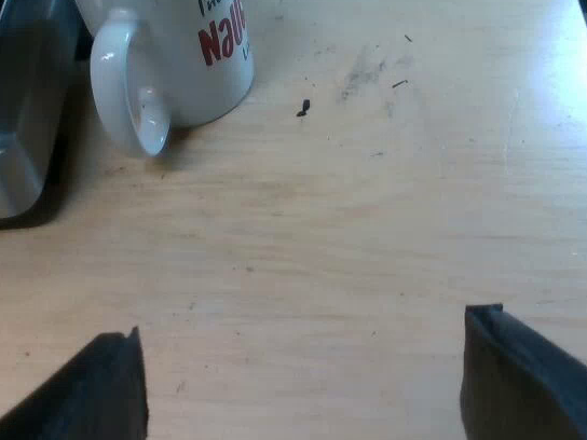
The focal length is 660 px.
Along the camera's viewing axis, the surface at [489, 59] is 380 mm out.
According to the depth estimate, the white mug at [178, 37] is 318 mm from the camera.
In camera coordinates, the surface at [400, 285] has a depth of 305 mm.
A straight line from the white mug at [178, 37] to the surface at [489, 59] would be 178 mm long.
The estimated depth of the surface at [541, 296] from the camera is 296 mm.
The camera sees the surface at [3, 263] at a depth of 334 mm.
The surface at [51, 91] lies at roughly 349 mm from the camera.
